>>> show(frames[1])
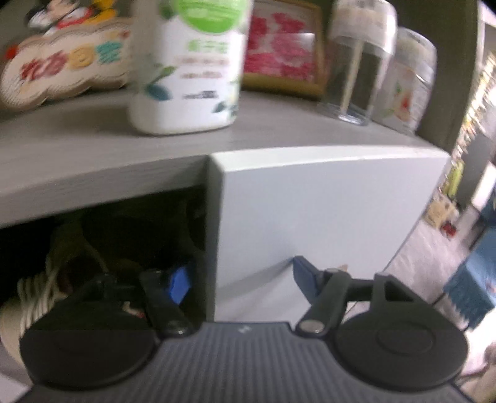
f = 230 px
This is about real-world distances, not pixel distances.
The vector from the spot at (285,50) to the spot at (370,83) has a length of 138 millimetres.
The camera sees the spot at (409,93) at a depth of 232 millimetres.
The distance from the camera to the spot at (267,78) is 268 millimetres.
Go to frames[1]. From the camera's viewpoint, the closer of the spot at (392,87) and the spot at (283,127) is the spot at (283,127).
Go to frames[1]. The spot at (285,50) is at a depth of 269 millimetres.
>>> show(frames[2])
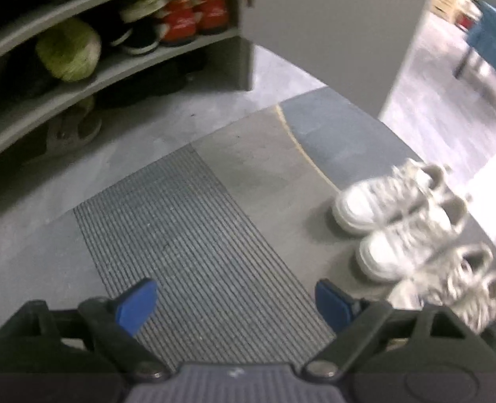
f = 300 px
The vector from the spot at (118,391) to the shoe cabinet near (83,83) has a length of 604 millimetres.
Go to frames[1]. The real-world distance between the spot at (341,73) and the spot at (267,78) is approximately 101 millimetres.
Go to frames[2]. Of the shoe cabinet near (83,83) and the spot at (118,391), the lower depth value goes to the spot at (118,391).
